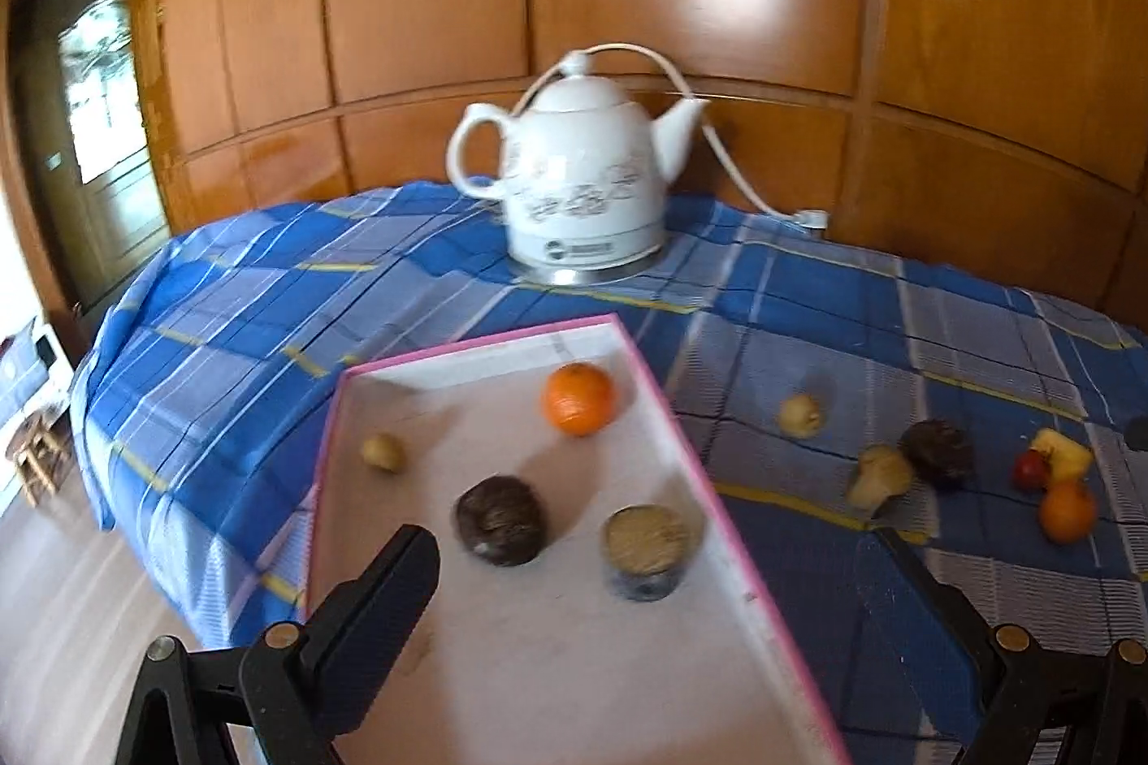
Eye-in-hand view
Which sits further from the lens, the white kettle at (589,169) or the orange at (579,392)?
Options: the orange | the white kettle
=> the white kettle
Estimate the distance from the camera to the dark wrinkled fruit at (498,513).
Options: 0.210 m | 0.460 m | 0.311 m
=> 0.210 m
How far off is the small nut-like fruit at (801,418) from whoever took this picture?
Options: 0.272 m | 0.184 m
=> 0.272 m
Before I do anything, I need to know how wide the orange at (579,392) is.
Options: 0.040 m | 0.087 m
=> 0.040 m
